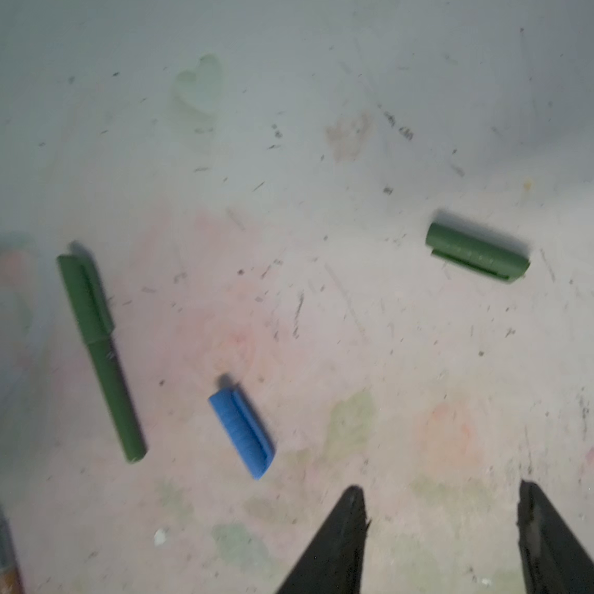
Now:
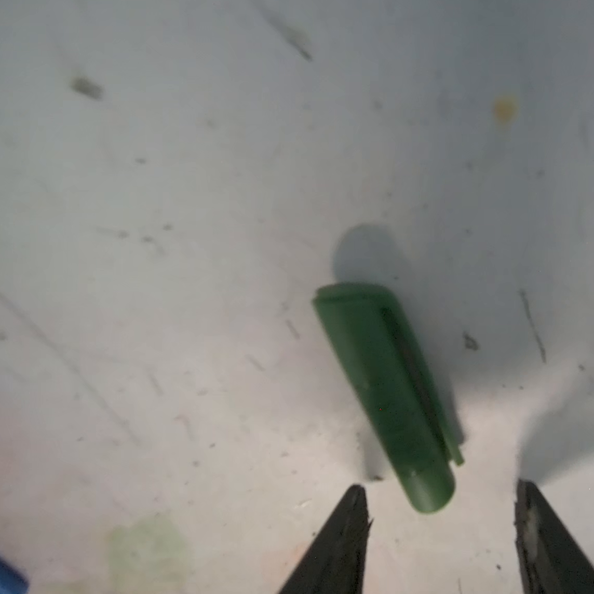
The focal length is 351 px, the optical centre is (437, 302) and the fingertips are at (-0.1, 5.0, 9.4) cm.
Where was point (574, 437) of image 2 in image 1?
[575, 321]
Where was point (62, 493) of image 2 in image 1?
[318, 378]
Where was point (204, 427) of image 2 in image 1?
[400, 329]
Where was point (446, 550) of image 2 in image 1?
[517, 402]
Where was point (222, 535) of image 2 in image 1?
[395, 402]
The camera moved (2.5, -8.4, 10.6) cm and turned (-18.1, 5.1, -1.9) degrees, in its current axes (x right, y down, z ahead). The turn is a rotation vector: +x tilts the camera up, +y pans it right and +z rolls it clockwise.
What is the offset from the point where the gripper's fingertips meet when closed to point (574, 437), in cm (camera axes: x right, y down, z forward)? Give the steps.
Same point in image 1: (575, 321)
Lens distortion: small
Without the rotation = (575, 321) rotated by (18.1, -5.1, 1.9) degrees = (545, 213)
Parallax in y = 213 - 437 = -224 px
Pixels from centre = 213 - 302 = -89 px
Depth = (focal length * move down - pixels from centre * move ahead) / parallax = (351 * (-8.4) - (-89) * 10.6) / (-224) = (-2948.4 - (-943.4)) / (-224) = -2005 / (-224) = 9.0 cm
Right of the camera: about 3.5 cm
Down from the camera: about 3.2 cm
From the fingertips = (right, down, depth) - fingertips = (3.5, 3.2, 9.0) - (-0.1, 5.0, 9.4) = (3.6, -1.8, -0.4) cm
Is that point where the fingertips would close? no
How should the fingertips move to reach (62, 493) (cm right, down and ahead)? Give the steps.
Same point in image 1: (318, 378)
Lens distortion: small
Without the rotation = (318, 378) rotated by (18.1, -5.1, 1.9) degrees = (283, 262)
Parallax in y = 262 - 493 = -231 px
Pixels from centre = 262 - 302 = -40 px
Depth = (focal length * move down - pixels from centre * move ahead) / parallax = (351 * (-8.4) - (-40) * 10.6) / (-231) = (-2948.4 - (-424)) / (-231) = -2524.4 / (-231) = 10.9 cm
Right of the camera: about -11.7 cm
Down from the camera: about 5.5 cm
From the fingertips = (right, down, depth) - fingertips = (-11.7, 5.5, 10.9) - (-0.1, 5.0, 9.4) = (-11.6, 0.5, 1.5) cm
Is that point where the fingertips would close? no
